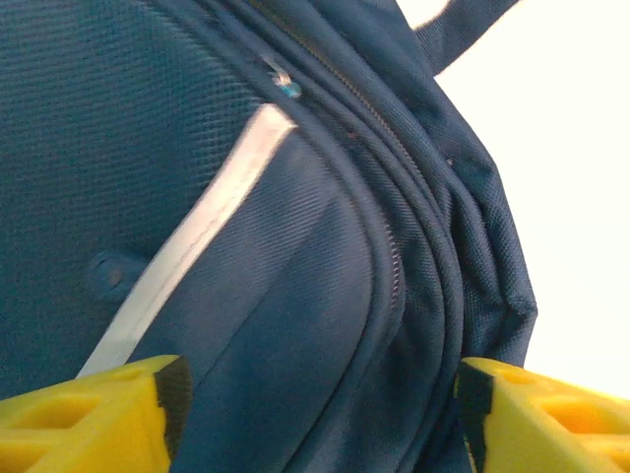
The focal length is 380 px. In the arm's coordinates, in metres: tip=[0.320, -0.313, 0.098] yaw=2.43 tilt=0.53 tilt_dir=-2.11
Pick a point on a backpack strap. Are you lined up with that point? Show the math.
Backpack strap: pixel (465, 20)
Where the gripper would land: (325, 361)
Gap right in the image ≈ 0.057 m
Gap up in the image ≈ 0.135 m
Image right, in the arm's axes = (cos(yaw), sin(yaw)) = (cos(2.43), sin(2.43)) = (-0.757, 0.653)
Image up, in the arm's axes = (-sin(yaw), cos(yaw)) = (-0.653, -0.757)
Move = gap right · image right + gap up · image up = 0.057 · (-0.757, 0.653) + 0.135 · (-0.653, -0.757) = (-0.131, -0.065) m
Goal = tip + move = (0.320, -0.313) + (-0.131, -0.065) = (0.189, -0.378) m
Length of the move = √((-0.131)² + (-0.065)²) = 0.146 m
Lined up (within 0.02 m)? 0.146 ≥ 0.02, so no
